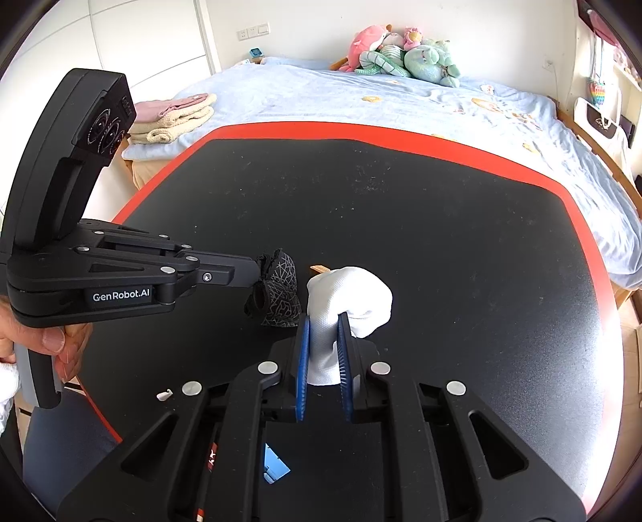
**How far does the camera sit from the bed at x=361, y=105? A rough figure will do.**
61 centimeters.

**In this picture, how far from the camera is the white sock at x=353, y=293? A rough figure will do.**
12 centimeters.

**Distance of the black patterned sock at x=281, y=297 from the lens? A rough figure will do.**
16 centimeters.

**What is the depth value of point x=231, y=61? A rough figure will do.**
126 centimeters.

**Checking: how far is the black patterned sock at x=281, y=297 from the bed at x=361, y=105? A rough figure will do.**
68 centimeters.

